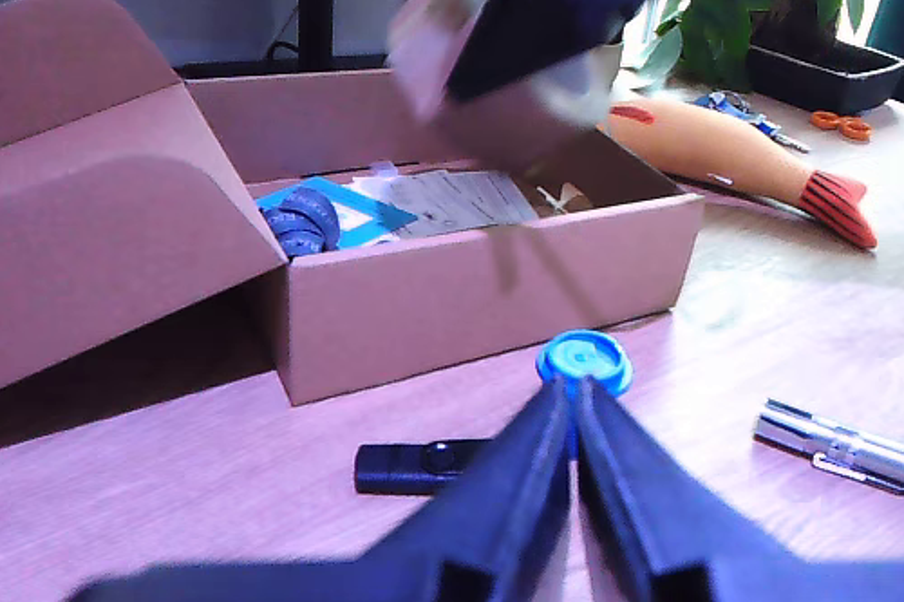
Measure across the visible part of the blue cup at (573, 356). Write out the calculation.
Real span ≈ 3.5 cm
Opposite edges: (541, 349), (631, 369)
Span in the image = √((631 − 541)² + (369 − 349)²) = 92 px
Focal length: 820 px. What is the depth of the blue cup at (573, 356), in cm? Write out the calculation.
Depth = focal length × real span ÷ span in the image = 820 × 3.5 ÷ 92 = 31.2 cm
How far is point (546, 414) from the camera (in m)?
0.115
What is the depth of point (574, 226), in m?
0.356
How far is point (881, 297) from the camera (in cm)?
47.4
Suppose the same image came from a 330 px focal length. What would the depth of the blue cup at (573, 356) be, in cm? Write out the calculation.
Depth = focal length × real span ÷ span in the image = 330 × 3.5 ÷ 92 = 12.6 cm
